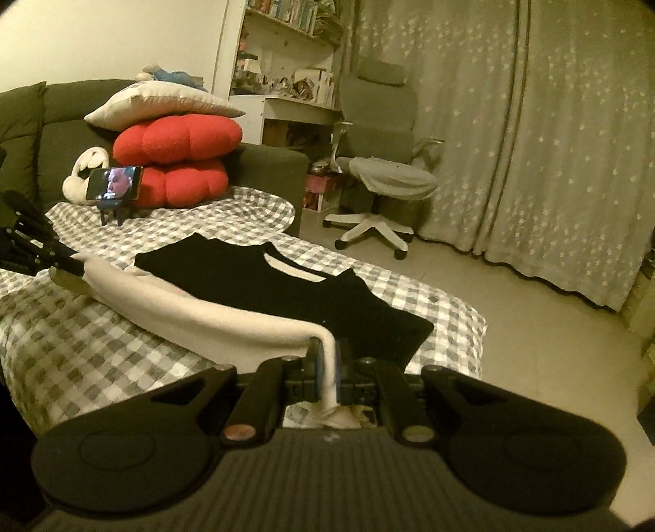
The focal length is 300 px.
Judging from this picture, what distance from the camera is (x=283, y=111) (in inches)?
52.00

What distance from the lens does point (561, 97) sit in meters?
1.14

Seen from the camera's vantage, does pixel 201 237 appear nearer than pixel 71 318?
No

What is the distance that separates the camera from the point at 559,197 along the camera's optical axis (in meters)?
1.35

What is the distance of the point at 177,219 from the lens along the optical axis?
58.6 cm

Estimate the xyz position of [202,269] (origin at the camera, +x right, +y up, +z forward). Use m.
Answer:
(-0.178, 0.004, 0.402)

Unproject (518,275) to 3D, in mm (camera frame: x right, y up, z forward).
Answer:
(1198, -20, 1666)

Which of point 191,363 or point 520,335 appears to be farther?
point 520,335

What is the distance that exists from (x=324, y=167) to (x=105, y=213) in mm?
1576

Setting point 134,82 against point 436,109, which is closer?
point 134,82

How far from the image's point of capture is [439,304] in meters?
0.43

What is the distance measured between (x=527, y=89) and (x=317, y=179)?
4.890 feet

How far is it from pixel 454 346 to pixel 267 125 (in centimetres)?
165.7

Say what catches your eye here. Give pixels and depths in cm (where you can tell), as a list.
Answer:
- starred curtains (532, 143): 133.6 cm
- office chair (381, 180): 134.9 cm
- cream sweatshirt (205, 315)
- black t-shirt (295, 295): 37.8 cm
- stand (113, 205): 52.5 cm

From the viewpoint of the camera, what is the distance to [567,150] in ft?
4.05

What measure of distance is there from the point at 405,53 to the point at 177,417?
212.5 centimetres

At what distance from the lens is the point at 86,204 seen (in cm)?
62.5

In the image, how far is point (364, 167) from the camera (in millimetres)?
1341
